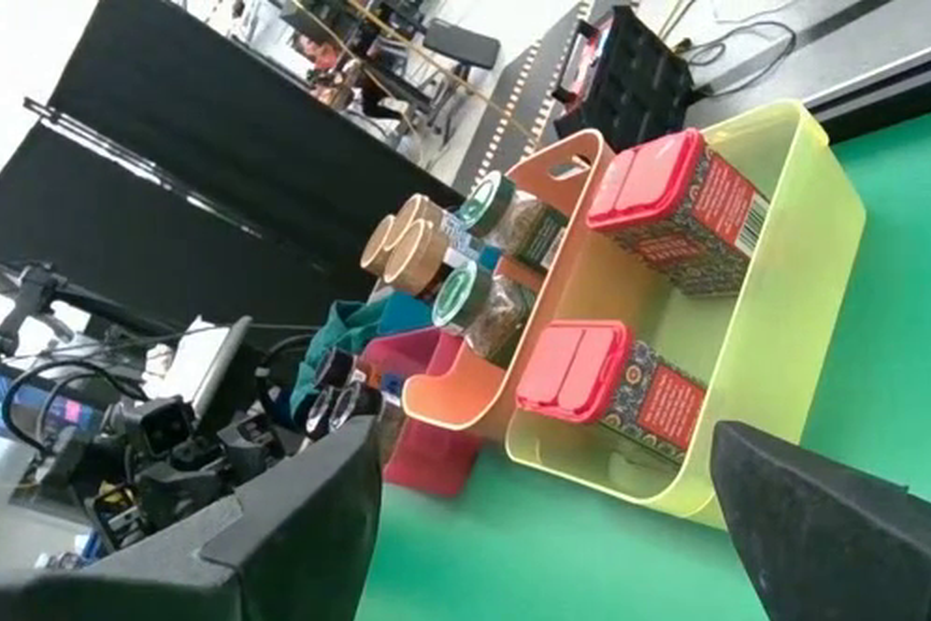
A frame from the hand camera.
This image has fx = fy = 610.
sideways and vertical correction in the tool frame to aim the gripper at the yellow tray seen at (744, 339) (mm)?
right by 84 / down by 25

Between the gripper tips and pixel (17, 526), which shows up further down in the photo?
pixel (17, 526)

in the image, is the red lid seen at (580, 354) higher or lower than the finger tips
higher

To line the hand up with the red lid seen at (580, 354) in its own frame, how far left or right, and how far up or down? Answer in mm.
right by 28 / down by 47

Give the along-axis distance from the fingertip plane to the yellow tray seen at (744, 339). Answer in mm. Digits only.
120

